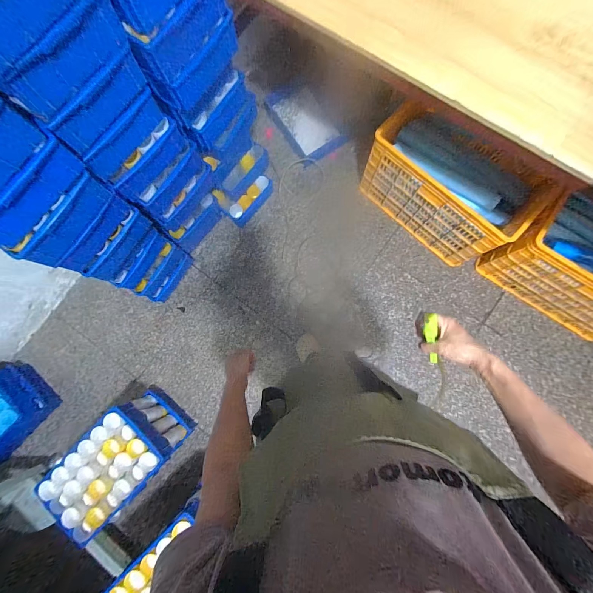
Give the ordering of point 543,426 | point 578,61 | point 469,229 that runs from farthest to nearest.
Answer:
point 469,229 > point 578,61 > point 543,426

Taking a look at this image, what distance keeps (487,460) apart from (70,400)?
1.60 metres

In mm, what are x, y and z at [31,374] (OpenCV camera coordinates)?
(-1128, 330, 1204)

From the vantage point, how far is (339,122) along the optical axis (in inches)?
54.53

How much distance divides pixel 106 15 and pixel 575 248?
154.4cm

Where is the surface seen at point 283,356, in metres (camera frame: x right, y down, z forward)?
(-0.060, 0.282, 1.334)

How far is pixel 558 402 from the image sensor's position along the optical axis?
47.45 inches

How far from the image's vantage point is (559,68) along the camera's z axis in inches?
25.34

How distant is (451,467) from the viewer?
9.60 inches

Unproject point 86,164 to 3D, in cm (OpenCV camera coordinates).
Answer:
(-51.4, -32.3, 69.3)

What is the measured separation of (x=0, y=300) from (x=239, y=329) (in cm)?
97.0

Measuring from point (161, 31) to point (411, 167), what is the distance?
0.86m

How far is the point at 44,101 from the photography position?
0.55 meters

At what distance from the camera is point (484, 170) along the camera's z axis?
110.9 centimetres

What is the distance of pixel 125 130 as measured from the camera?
74.7cm

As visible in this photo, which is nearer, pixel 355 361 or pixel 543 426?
pixel 543 426

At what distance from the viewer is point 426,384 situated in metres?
1.27

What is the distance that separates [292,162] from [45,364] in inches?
60.57

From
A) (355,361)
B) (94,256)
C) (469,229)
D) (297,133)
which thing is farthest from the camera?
(297,133)

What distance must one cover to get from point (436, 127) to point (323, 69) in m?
0.58

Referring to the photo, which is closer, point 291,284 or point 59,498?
point 59,498

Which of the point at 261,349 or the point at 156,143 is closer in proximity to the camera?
the point at 156,143

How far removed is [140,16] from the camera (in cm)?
57.3
